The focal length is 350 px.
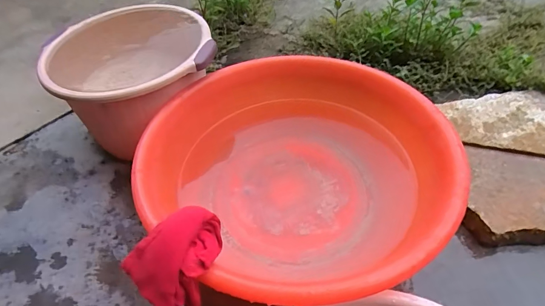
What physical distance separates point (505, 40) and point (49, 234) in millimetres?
1292

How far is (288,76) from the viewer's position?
2.556 ft

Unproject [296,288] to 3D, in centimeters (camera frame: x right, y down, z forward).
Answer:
(2.7, 16.3, 42.0)

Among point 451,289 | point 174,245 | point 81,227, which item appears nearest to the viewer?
point 174,245

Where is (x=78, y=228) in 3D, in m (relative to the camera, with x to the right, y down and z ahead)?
(-0.400, 0.155, 0.682)

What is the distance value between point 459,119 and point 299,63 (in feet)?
1.22

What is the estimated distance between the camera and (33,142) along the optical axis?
34.61 inches

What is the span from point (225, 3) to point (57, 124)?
0.76m

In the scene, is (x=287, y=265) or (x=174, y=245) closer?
(x=174, y=245)

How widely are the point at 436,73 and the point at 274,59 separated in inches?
19.04

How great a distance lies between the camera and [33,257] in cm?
64.3

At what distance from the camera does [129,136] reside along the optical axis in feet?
2.36

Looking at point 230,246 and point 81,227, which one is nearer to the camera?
point 230,246

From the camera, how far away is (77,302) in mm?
582

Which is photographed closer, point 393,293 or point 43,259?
point 393,293

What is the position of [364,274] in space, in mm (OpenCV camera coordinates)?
(110, 148, 434)

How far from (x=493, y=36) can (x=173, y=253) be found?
112.8 cm

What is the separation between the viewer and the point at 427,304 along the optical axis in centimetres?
45.0

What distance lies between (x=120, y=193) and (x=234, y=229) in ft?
0.93

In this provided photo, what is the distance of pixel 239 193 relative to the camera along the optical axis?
688 millimetres

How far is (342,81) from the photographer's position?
0.76 meters

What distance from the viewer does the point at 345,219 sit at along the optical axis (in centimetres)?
65.1

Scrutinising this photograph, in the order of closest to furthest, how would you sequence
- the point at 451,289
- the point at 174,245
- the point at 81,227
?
the point at 174,245 < the point at 451,289 < the point at 81,227
